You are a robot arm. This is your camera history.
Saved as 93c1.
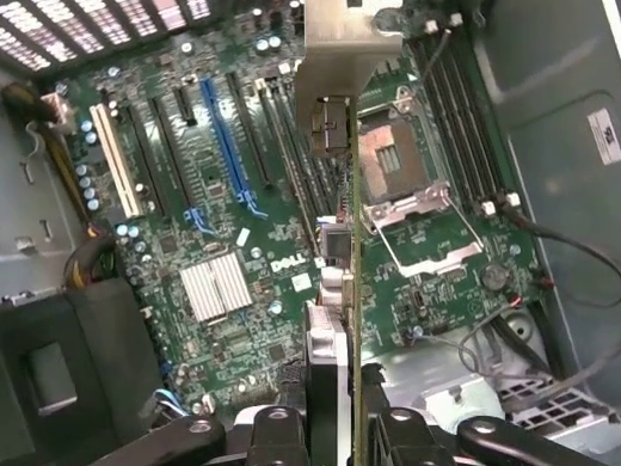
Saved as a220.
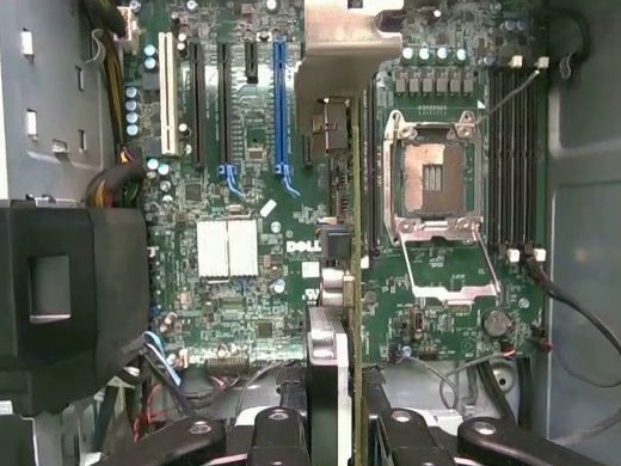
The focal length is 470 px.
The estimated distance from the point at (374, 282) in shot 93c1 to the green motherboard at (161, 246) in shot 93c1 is 16.5 centimeters.
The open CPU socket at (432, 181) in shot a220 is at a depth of 36.1 centimeters.
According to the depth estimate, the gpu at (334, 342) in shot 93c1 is 13.5 centimeters from the camera.
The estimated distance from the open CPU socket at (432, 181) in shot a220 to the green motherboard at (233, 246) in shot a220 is 15.9 centimeters.
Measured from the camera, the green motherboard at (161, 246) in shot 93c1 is 35.5 centimeters away.
